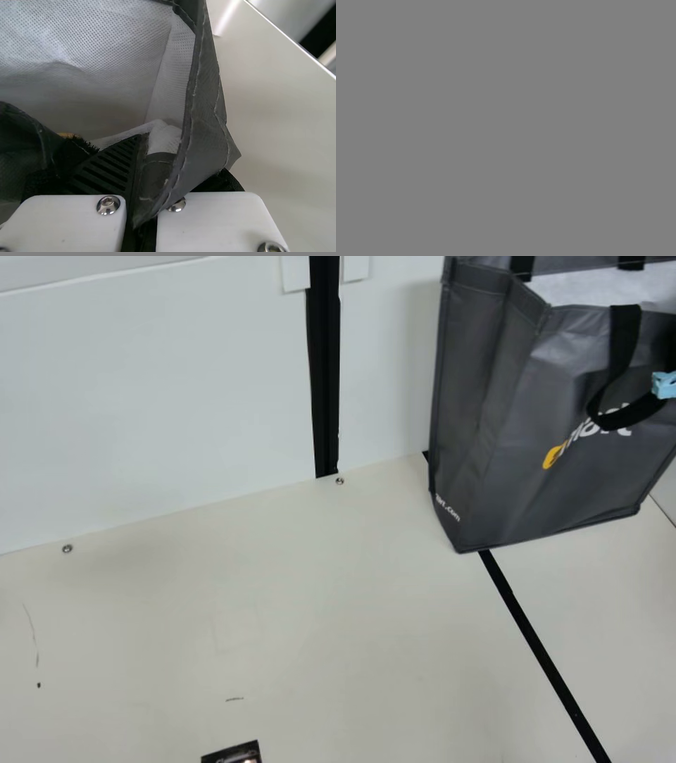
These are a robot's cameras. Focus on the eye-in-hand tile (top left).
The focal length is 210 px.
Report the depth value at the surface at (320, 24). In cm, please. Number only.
58.6
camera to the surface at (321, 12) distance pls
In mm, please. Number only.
564
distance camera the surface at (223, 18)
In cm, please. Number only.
22.9
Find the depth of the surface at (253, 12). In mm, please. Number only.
204
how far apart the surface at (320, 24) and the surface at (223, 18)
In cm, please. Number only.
54.5
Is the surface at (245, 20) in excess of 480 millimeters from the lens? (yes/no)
no
